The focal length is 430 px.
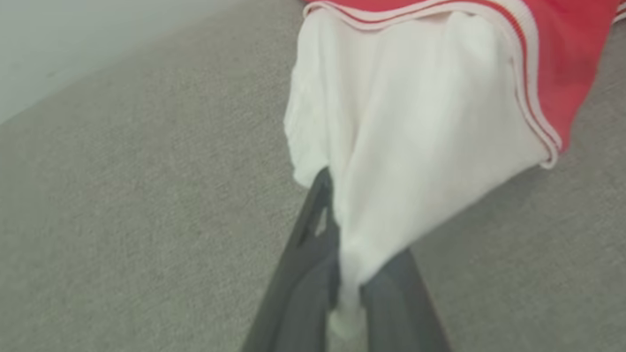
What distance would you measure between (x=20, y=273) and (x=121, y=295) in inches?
3.16

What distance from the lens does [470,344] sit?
165mm

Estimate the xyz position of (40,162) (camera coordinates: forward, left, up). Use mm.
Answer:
(323, 189, 10)

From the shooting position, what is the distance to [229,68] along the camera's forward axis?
11.93 inches

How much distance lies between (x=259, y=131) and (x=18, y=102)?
0.488 metres

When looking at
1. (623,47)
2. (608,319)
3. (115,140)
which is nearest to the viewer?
(608,319)

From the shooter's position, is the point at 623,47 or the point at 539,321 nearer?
the point at 539,321

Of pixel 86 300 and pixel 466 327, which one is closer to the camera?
pixel 466 327

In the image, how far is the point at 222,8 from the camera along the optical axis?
547 millimetres

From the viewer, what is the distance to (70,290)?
0.247m

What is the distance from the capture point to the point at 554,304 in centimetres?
16.1

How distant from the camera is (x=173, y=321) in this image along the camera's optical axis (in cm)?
21.4

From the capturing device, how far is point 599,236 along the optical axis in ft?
0.541

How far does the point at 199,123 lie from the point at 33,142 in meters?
0.149

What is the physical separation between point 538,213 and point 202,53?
260mm

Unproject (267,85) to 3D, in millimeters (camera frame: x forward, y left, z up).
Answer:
(277, 28, 58)

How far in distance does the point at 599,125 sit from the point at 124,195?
0.852 ft

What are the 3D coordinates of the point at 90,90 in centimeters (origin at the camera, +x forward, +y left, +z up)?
(35.9, 17.5, 6.9)

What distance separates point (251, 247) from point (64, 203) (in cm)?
14.2

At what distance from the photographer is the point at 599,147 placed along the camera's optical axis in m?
0.181

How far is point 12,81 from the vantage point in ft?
1.860

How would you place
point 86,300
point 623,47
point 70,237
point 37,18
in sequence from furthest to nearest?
point 37,18 → point 70,237 → point 86,300 → point 623,47
